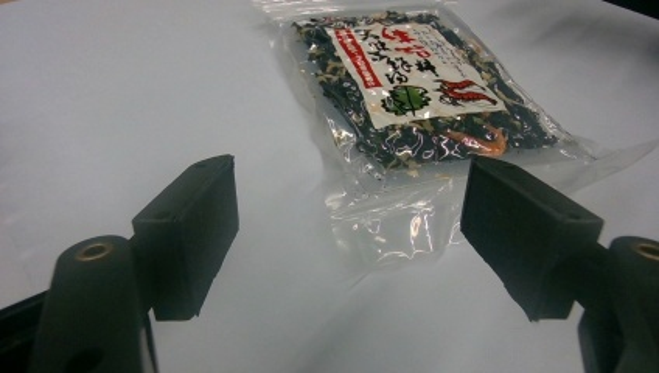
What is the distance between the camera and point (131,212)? 17.5 cm
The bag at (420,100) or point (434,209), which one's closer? Point (434,209)
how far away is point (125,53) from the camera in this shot 26.6 cm
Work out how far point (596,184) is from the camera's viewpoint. 21.1 cm
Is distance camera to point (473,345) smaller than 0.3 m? Yes
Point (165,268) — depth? 7.2 cm
